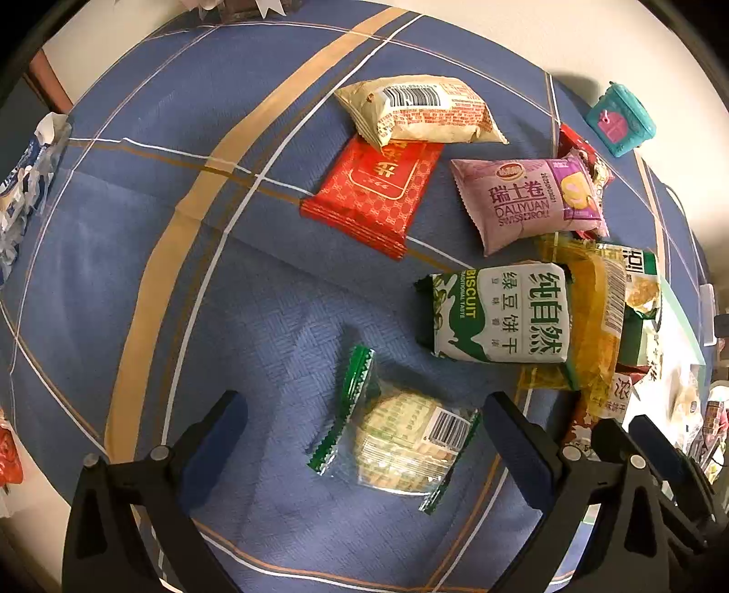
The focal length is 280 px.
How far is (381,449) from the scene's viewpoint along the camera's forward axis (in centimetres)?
10.8

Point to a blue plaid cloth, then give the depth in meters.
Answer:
(137, 283), 0.126 meters

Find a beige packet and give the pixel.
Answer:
(419,114)

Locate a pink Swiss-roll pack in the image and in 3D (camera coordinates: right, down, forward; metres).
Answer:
(529,201), at (0.092, -0.062, 0.127)

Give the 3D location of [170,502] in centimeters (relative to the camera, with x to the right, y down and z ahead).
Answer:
(-4.6, 4.5, 4.3)

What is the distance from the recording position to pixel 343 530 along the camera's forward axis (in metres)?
0.119

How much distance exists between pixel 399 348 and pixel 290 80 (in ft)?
0.714

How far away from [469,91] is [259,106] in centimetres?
14.5

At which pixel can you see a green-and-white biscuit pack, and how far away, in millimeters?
(501,315), 102 millimeters

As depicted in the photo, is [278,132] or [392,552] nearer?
[392,552]

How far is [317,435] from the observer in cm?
12.7

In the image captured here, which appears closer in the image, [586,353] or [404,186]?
[586,353]

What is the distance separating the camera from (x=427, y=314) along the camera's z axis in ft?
0.467

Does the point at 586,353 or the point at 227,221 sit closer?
the point at 586,353

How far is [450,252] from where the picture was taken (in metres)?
0.149

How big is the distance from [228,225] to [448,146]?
0.151 m

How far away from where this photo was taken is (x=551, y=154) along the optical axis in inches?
6.99

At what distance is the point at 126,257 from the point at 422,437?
19.7 cm

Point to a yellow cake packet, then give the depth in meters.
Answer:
[592, 319], 0.108 meters

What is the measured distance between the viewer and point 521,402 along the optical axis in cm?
14.1

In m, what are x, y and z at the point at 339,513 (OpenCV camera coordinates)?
(-0.013, 0.107, 0.121)

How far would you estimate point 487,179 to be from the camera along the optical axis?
0.134 meters

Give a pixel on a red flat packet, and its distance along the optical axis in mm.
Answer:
(378,187), 141 mm
